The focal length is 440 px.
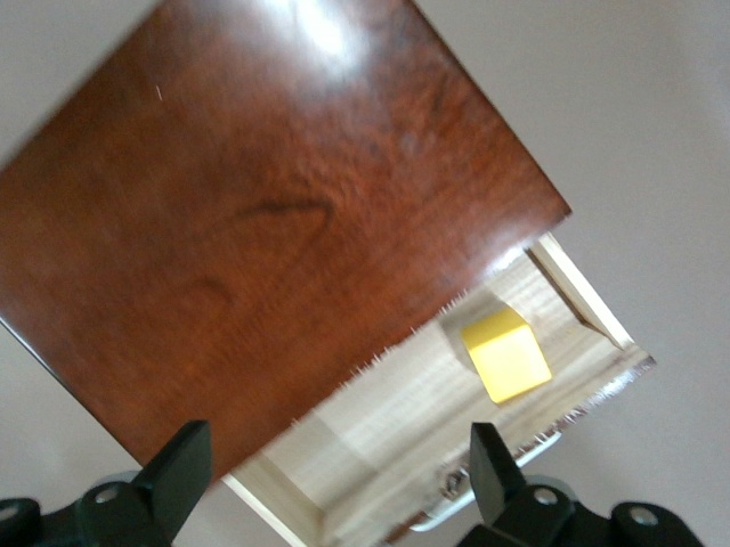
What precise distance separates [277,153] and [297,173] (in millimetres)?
17

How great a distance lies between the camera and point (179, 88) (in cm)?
26.9

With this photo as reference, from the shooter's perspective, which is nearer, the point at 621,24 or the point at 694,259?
the point at 621,24

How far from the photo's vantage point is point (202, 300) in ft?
0.96

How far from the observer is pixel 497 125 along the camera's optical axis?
10.44 inches

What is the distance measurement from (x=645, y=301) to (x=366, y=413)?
1.113ft

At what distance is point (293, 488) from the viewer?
412mm

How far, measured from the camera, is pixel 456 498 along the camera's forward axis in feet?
1.14

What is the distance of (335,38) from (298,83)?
3.4 centimetres

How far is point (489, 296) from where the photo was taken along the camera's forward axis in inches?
14.83

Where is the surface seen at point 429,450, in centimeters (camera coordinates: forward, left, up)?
(38.9, -5.4, -15.2)

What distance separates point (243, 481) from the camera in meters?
0.36

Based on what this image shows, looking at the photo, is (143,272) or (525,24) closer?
(143,272)

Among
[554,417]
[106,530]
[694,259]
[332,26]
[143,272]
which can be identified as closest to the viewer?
[106,530]

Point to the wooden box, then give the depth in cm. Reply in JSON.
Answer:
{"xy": [250, 217], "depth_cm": 28.1}

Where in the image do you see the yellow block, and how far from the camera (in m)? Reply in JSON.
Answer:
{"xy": [504, 354], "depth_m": 0.336}

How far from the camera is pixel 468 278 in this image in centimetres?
28.3

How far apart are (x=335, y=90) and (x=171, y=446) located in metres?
0.21

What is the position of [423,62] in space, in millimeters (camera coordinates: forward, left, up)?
(260, -33, 128)
